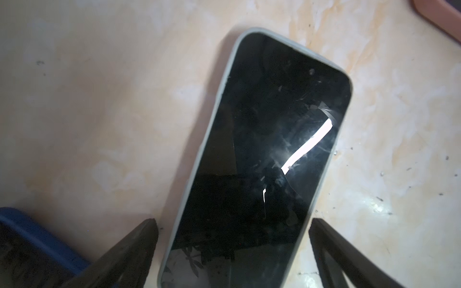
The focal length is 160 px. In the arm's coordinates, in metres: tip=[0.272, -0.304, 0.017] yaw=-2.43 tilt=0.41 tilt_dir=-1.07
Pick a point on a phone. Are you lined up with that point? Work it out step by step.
Phone: pixel (285, 92)
Going straight down, the gripper lands at: (231, 230)
Gap right in the image ≈ 0.030 m
Gap up in the image ≈ 0.075 m
Image right, in the arm's axes = (cos(yaw), sin(yaw)) = (cos(-2.43), sin(-2.43)) = (-0.757, -0.653)
Image up, in the arm's axes = (-sin(yaw), cos(yaw)) = (0.653, -0.757)
Move = gap right × image right + gap up × image up = 0.030 × (-0.757, -0.653) + 0.075 × (0.653, -0.757) = (0.026, -0.076) m
Target = tip + move = (0.272, -0.304) + (0.026, -0.076) = (0.298, -0.380) m
Length of the move = √(0.026² + (-0.076)²) = 0.080 m
Lined up (within 0.02 m)? 0.080 ≥ 0.02, so no
